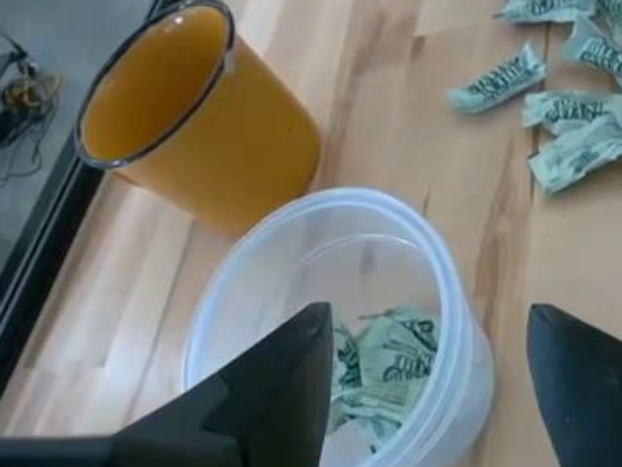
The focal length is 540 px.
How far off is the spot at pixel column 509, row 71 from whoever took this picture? The spot at pixel column 509, row 71 has a depth from the camera of 274 millimeters.
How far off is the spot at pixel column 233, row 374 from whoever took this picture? The spot at pixel column 233, row 374 has a depth from the camera of 76 millimeters.
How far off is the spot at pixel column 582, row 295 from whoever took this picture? The spot at pixel column 582, row 295 has a depth from the camera of 214 millimeters.
